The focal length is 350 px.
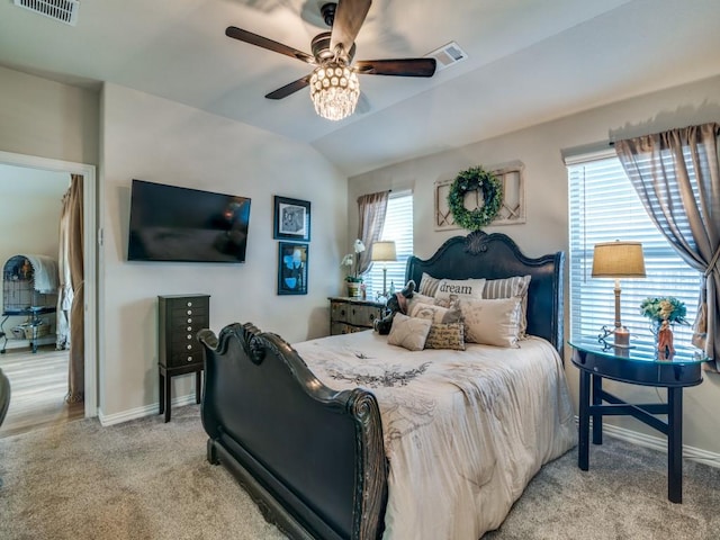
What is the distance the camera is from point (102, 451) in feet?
8.74

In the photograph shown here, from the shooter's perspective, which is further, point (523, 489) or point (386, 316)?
point (386, 316)

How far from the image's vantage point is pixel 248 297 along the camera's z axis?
4.13 m

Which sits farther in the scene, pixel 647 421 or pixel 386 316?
pixel 386 316

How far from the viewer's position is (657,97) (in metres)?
2.67

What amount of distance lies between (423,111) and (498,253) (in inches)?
64.6

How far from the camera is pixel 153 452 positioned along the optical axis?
265 cm

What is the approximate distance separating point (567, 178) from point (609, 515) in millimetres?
2548

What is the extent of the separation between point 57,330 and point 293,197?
512 centimetres

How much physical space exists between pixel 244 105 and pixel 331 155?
149 centimetres

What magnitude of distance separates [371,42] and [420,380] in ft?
7.91

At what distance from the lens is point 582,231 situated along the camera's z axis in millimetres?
3096

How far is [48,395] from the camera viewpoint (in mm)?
3844

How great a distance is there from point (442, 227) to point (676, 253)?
204 centimetres

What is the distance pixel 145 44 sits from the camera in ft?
8.70

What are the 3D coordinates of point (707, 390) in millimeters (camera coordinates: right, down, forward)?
(2499, 871, 2492)

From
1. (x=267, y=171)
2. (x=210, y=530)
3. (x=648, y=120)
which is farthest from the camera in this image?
(x=267, y=171)

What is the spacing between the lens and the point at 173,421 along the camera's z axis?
10.6 ft

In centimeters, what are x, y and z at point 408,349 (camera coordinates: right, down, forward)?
(38, 61, 266)

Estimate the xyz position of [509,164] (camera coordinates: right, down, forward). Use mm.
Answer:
(1503, -1060, 3488)

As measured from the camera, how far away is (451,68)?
114 inches

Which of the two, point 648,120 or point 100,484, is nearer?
point 100,484

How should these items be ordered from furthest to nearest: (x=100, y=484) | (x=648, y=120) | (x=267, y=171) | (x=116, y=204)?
(x=267, y=171) → (x=116, y=204) → (x=648, y=120) → (x=100, y=484)
